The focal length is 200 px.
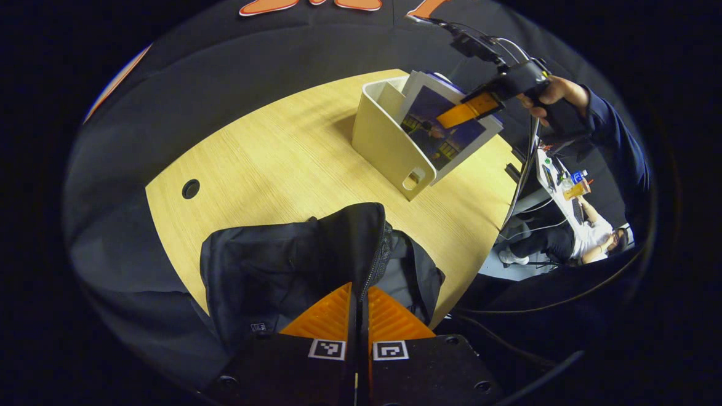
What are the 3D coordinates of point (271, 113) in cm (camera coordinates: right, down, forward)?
(-26.8, -31.2, 49.7)

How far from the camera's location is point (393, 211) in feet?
1.45

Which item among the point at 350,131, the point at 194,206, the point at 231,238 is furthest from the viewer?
the point at 350,131

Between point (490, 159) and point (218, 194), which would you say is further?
point (490, 159)

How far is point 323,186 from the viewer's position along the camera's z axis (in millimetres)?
435

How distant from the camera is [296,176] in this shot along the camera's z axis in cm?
43.3

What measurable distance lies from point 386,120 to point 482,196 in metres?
0.41

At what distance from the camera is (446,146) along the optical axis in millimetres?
323

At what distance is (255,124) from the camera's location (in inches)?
18.58

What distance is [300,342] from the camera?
60 millimetres

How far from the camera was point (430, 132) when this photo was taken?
323mm

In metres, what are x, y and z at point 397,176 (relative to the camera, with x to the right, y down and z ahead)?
(0.083, -0.067, 0.433)

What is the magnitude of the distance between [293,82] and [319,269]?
0.59 meters

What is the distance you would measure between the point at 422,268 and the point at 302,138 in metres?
0.45

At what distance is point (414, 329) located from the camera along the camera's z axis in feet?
0.26

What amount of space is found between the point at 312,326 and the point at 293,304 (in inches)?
9.72

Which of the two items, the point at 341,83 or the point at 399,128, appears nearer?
the point at 399,128

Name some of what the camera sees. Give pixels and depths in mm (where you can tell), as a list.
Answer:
- seated person [590,239]
- cluttered white desk [557,186]
- light yellow wood-grain tabletop [271,152]: 446 mm
